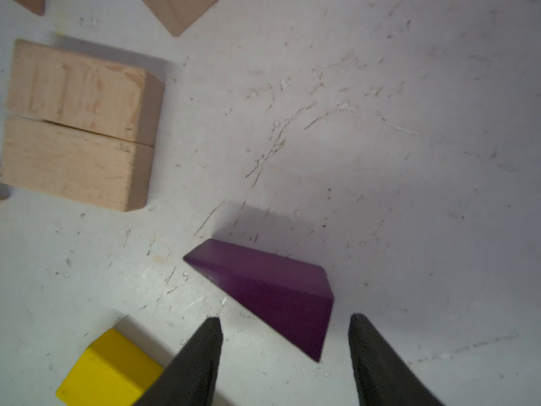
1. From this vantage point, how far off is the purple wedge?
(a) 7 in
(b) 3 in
b
